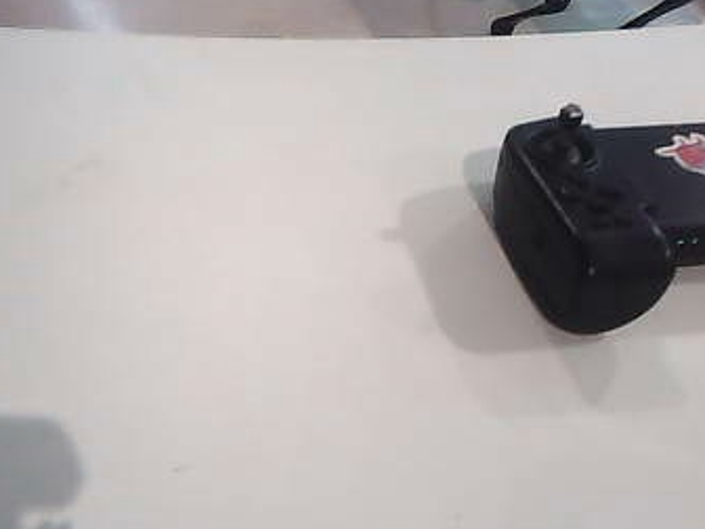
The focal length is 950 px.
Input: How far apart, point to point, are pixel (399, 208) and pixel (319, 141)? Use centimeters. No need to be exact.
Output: About 6 centimeters apart.
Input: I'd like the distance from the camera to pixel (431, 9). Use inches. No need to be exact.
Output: Roughly 87 inches.
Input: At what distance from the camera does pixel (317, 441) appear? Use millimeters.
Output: About 325 millimeters.
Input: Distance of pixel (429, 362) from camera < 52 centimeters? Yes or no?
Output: yes
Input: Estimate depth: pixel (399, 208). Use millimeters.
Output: Around 434 millimeters.
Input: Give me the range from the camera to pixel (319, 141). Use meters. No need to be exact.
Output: Somewhere near 0.47 meters.
